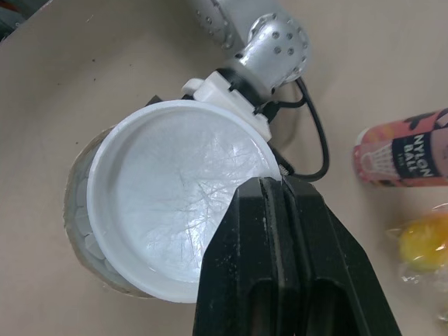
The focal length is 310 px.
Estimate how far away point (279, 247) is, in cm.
6.3
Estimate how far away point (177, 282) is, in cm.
10.2
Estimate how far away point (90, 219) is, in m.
0.10
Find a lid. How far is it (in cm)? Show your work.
Pixel: (171, 204)
Edges: (116, 269), (226, 110)
Span in pixels = sqrt((226 - 116)**2 + (269 - 110)**2) = 193 px
True span ~ 6.3 cm
Depth = focal length * true span / span in pixels = 310 * 6.3 / 193 = 10.1 cm
